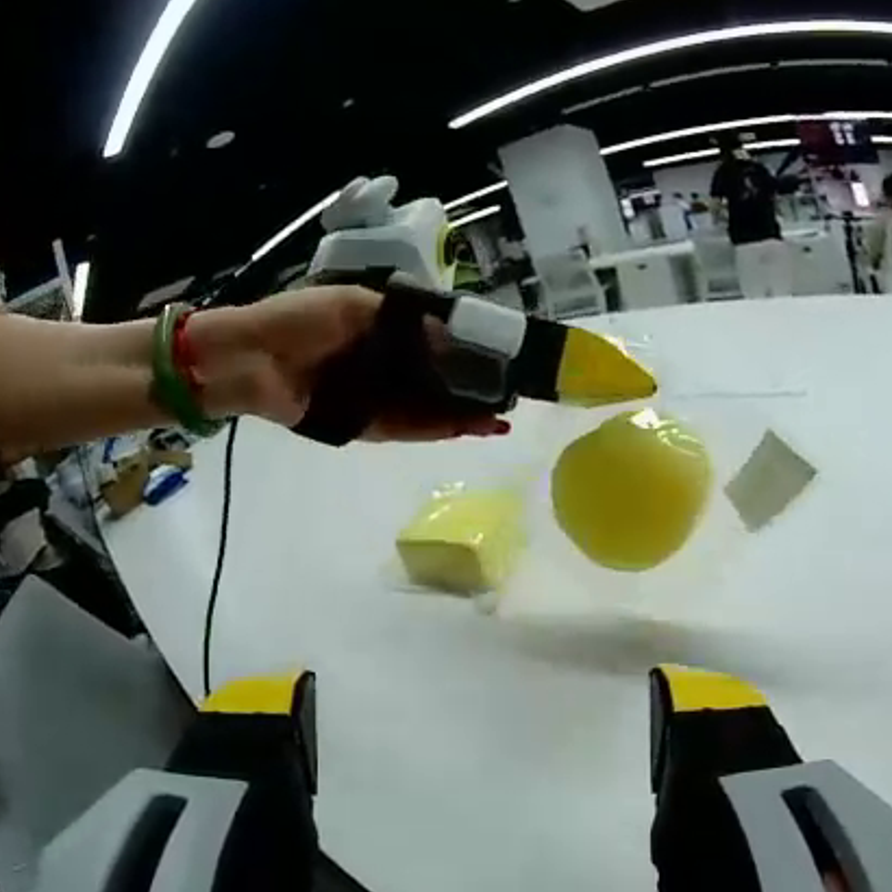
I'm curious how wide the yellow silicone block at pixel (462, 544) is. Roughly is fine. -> 99 millimetres
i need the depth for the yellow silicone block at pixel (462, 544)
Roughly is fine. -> 324 millimetres
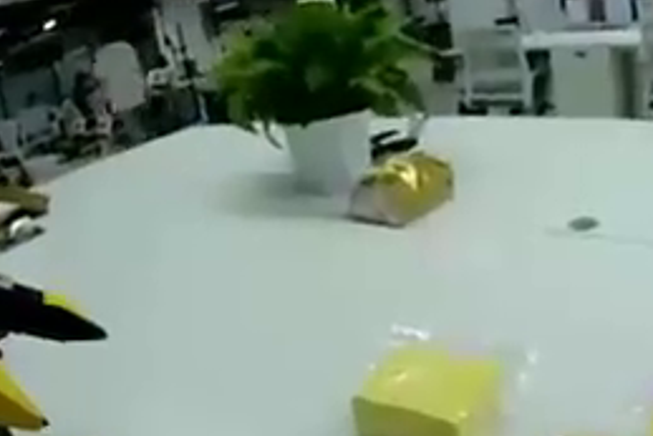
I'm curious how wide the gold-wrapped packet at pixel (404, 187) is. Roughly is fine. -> 87 millimetres
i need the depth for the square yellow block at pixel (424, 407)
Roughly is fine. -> 322 millimetres
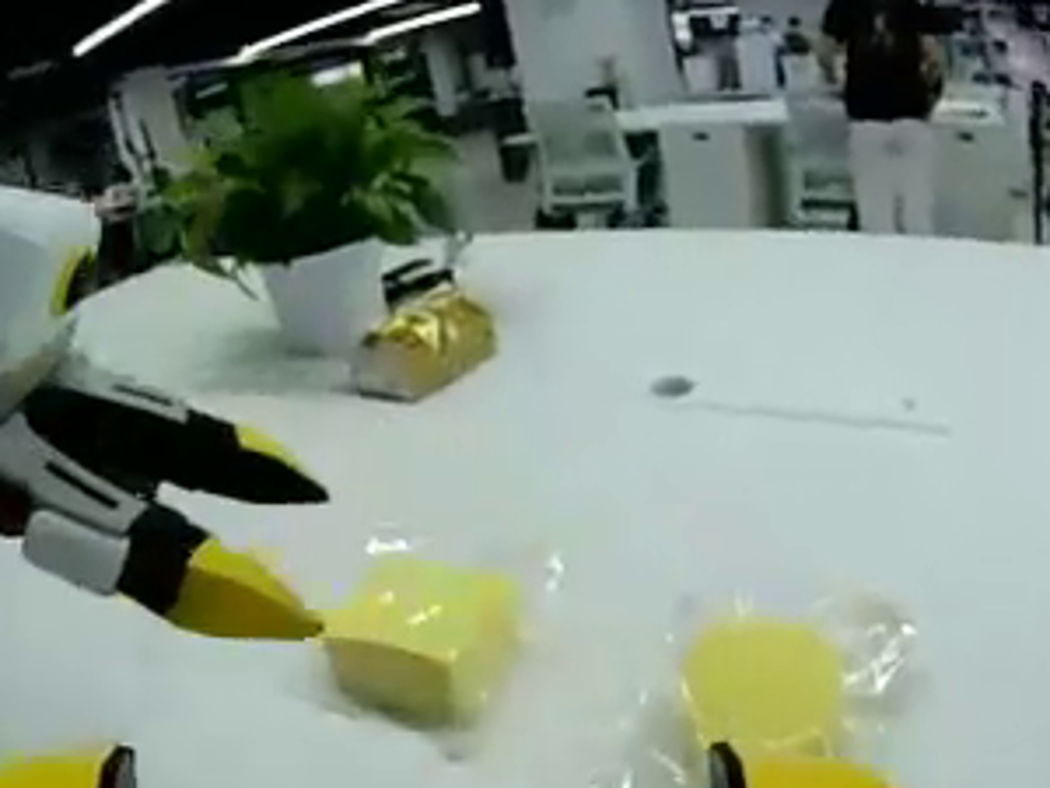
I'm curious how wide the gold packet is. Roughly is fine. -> 88 millimetres
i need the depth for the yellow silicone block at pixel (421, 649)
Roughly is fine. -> 343 millimetres
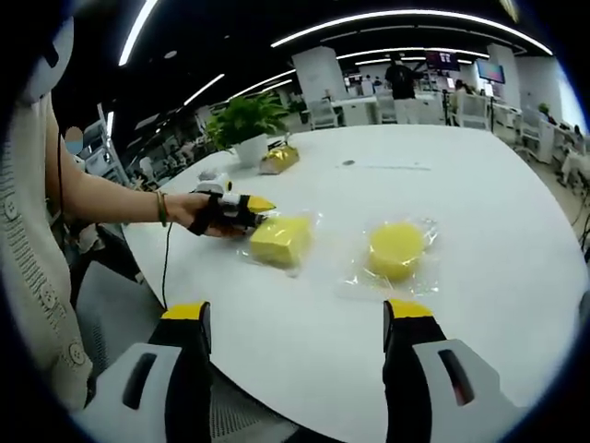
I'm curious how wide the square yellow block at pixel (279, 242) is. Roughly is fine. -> 103 millimetres
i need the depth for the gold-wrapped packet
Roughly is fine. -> 664 millimetres
